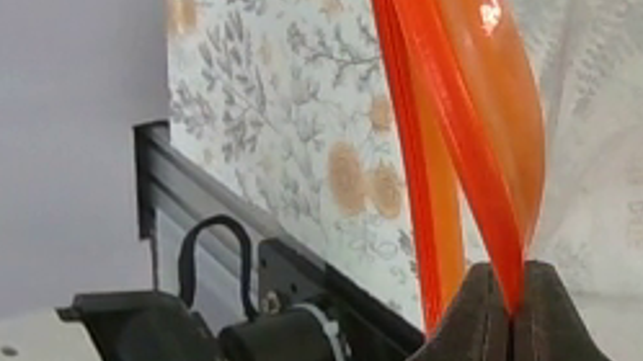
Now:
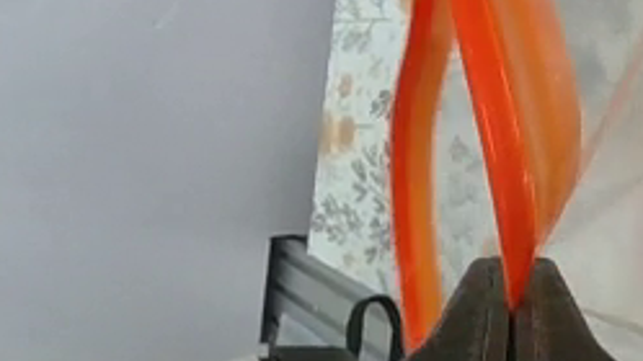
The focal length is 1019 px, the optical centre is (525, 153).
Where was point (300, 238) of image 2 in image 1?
[164, 127]
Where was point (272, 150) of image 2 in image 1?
[118, 29]
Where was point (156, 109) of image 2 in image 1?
out of view
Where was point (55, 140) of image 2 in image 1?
out of view
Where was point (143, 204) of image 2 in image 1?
out of view
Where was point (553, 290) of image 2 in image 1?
on the gripper
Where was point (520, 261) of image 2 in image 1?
on the gripper
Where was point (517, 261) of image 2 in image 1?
on the gripper
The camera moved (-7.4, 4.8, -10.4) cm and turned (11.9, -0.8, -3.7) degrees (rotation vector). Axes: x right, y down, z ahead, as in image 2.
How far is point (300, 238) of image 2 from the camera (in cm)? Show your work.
Match in image 1: (164, 127)
Lens distortion: small
Without the rotation = (164, 127) rotated by (-11.9, 0.8, 3.7) degrees = (171, 317)
Shift in x = 171 - 300 = -129 px
Pixels from centre = 171 - 525 = -354 px
Depth = (focal length * move right - pixels from centre * move ahead) / shift = (1019 * (-7.4) - (-354) * (-10.4)) / (-129) = (-7540.6 - 3681.6) / (-129) = -11222.2 / (-129) = 87.0 cm
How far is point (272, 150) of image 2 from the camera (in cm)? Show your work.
Match in image 1: (118, 29)
Lens distortion: small
Without the rotation = (118, 29) rotated by (-11.9, 0.8, 3.7) degrees = (139, 216)
Shift in x = 139 - 272 = -133 px
Pixels from centre = 139 - 525 = -386 px
Depth = (focal length * move right - pixels from centre * move ahead) / shift = (1019 * (-7.4) - (-386) * (-10.4)) / (-133) = (-7540.6 - 4014.4) / (-133) = -11555 / (-133) = 86.9 cm
